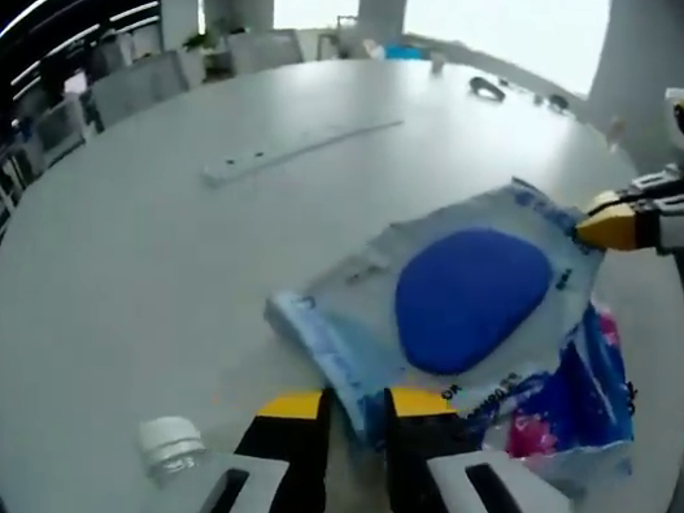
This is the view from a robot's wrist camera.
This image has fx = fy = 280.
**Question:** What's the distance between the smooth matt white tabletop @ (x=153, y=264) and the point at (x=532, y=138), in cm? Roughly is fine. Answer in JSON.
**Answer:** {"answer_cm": 67}

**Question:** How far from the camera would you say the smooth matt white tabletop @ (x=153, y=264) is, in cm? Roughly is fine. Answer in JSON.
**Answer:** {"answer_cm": 18}

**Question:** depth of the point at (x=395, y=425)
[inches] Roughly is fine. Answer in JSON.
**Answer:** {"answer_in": 3}

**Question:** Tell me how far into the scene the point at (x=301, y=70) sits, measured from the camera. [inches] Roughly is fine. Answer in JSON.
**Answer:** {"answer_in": 26}

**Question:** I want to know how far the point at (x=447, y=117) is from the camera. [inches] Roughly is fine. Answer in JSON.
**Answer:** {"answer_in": 17}

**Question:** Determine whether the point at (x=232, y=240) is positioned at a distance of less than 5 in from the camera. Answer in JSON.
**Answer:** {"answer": false}

